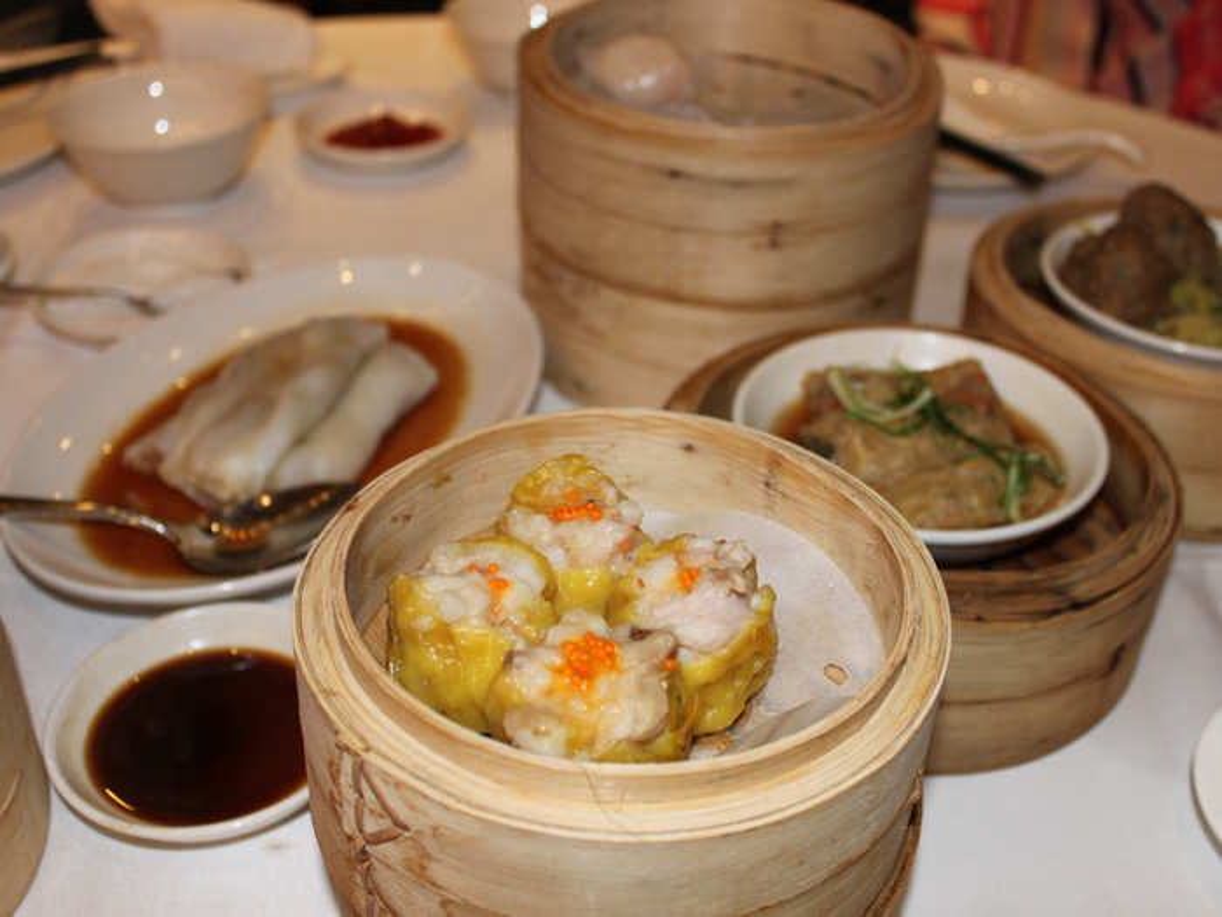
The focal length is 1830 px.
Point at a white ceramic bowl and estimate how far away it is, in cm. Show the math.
Location: (934, 353)
Edges: (774, 353), (1105, 472)
Span in the image = √((1105 − 774)² + (472 − 353)²) = 352 px
True span ≈ 12.0 cm
Depth = focal length × true span / span in the image = 1830 × 12.0 / 352 = 62.4 cm
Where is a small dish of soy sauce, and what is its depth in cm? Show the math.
Location: (182, 729)
Edges: (56, 788), (294, 673)
Span in the image = √((294 − 56)² + (788 − 673)²) = 264 px
True span ≈ 7.8 cm
Depth = focal length × true span / span in the image = 1830 × 7.8 / 264 = 54.1 cm
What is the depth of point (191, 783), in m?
0.529
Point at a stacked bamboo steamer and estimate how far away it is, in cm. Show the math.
Location: (613, 818)
Edges: (304, 708), (933, 708)
Span in the image = 933 − 304 = 629 px
True span ≈ 14.5 cm
Depth = focal length × true span / span in the image = 1830 × 14.5 / 629 = 42.2 cm
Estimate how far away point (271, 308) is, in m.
0.756
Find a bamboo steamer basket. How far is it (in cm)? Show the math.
Location: (1034, 594)
Edges: (793, 336), (1125, 689)
Span in the image = √((1125 − 793)² + (689 − 336)²) = 485 px
True span ≈ 14.4 cm
Depth = focal length × true span / span in the image = 1830 × 14.4 / 485 = 54.3 cm
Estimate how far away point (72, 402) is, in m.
0.677
